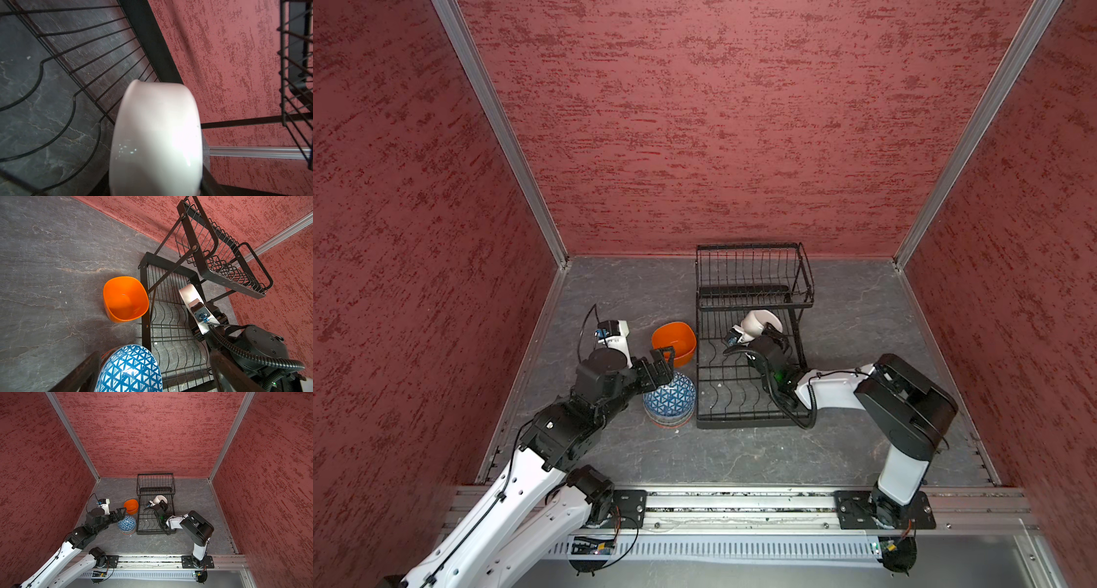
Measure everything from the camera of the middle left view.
**Question:** You're trying to reach the round housing at 259,342. Move left or right? Return JSON.
**Answer:** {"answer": "right"}

**Question:** Give the along-axis distance from the fingertip plane to the round housing at 259,342. [millimetres] Return JSON.
**Answer:** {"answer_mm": 77}

